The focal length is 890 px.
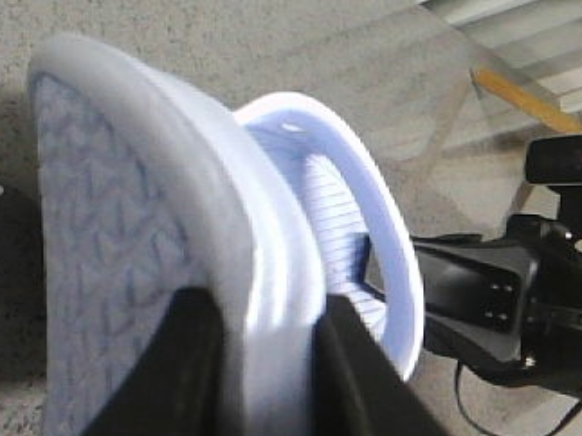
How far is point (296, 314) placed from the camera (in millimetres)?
104

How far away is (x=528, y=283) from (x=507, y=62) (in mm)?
764

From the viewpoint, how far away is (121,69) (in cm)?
12.9

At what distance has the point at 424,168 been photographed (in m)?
0.741

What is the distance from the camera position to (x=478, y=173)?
0.886 m

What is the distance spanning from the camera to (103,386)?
14.2 centimetres

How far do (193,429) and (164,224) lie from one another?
0.121ft

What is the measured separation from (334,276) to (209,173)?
21.8cm

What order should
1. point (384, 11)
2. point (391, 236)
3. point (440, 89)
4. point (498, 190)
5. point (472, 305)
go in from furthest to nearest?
point (498, 190) > point (440, 89) > point (384, 11) > point (472, 305) > point (391, 236)

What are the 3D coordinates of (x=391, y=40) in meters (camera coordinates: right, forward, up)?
(0.086, 0.746, 0.151)

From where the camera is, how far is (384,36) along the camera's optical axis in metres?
0.734

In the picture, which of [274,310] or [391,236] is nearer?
[274,310]

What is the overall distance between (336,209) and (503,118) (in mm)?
779

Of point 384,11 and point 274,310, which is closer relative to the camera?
point 274,310

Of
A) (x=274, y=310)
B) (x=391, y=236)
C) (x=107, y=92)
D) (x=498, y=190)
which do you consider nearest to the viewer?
(x=274, y=310)

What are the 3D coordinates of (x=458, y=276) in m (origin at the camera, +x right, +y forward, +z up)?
(0.069, 0.377, -0.024)

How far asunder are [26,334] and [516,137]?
0.870 meters

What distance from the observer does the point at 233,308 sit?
0.336ft

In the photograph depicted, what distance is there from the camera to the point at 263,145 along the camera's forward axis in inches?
10.72

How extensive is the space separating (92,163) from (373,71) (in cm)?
56.6

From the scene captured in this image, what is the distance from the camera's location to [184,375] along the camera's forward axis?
3.62 inches

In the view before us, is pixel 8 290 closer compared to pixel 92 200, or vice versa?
pixel 92 200

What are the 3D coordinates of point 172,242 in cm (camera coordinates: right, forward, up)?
(-1.5, 11.4, -0.3)
